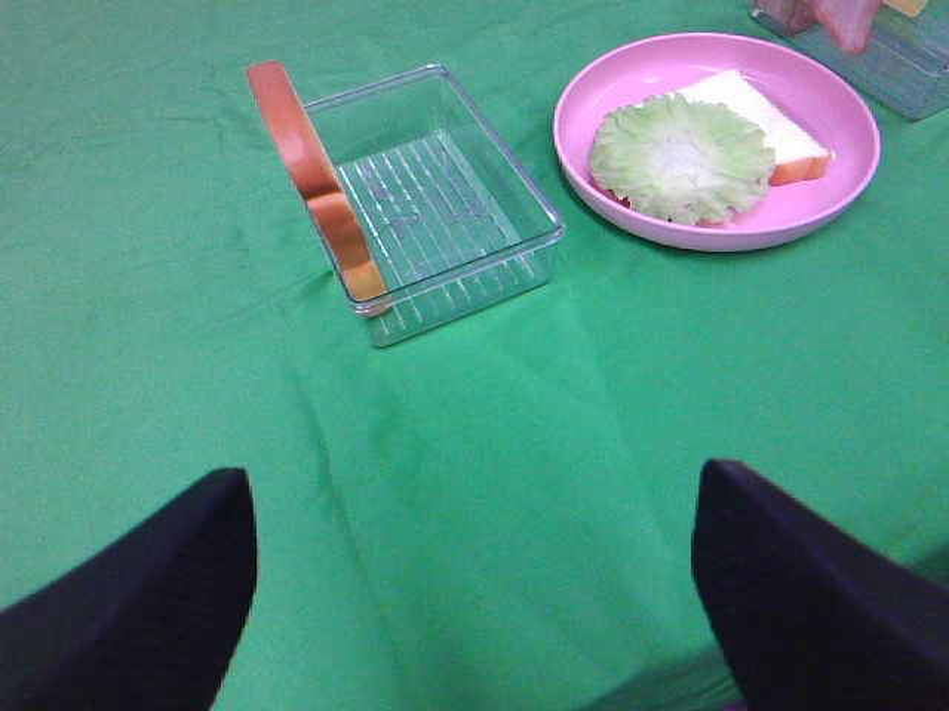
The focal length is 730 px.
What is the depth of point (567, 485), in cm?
37.7
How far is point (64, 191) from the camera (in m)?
0.544
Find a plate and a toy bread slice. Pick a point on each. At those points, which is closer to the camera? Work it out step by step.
Plate: at (641, 70), depth ≈ 56.0 cm
Toy bread slice: at (802, 159), depth ≈ 48.2 cm
Comparison: 48.2 < 56.0
Closer: toy bread slice
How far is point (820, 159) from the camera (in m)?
0.484
